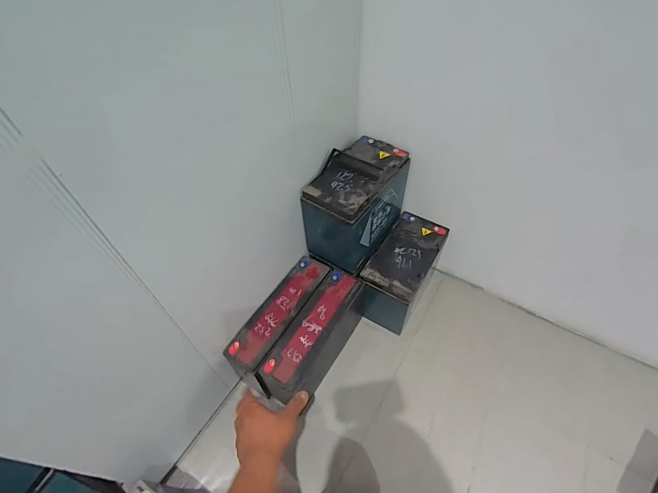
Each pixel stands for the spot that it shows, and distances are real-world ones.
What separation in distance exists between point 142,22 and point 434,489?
915 mm

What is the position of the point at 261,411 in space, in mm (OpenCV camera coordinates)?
(-105, 256, 550)

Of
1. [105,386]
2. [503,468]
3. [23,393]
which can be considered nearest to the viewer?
[23,393]

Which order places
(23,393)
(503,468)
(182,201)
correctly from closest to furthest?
(23,393) → (182,201) → (503,468)

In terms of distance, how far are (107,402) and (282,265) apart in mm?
373

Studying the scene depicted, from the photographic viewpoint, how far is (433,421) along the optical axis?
0.723m

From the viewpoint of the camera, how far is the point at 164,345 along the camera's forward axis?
0.574 m

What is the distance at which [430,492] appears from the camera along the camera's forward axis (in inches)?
25.73

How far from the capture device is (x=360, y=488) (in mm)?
672

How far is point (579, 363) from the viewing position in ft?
2.582

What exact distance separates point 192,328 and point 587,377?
2.767 ft

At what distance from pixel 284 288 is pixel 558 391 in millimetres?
642

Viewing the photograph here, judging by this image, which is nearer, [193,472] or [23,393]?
[23,393]

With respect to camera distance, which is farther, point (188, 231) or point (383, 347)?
point (383, 347)

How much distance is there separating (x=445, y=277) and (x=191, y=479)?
741mm

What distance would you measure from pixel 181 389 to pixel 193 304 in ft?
0.471

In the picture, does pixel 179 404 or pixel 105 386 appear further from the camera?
pixel 179 404

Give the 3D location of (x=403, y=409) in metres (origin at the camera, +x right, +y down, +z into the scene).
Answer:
(0.158, 0.346, 0.744)

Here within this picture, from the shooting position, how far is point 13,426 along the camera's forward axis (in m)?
0.387

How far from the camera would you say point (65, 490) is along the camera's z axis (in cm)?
57.9

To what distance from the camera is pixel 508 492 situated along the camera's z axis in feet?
2.182

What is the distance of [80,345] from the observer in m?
0.460

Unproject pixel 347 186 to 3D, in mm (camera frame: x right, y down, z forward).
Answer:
(35, -112, 661)
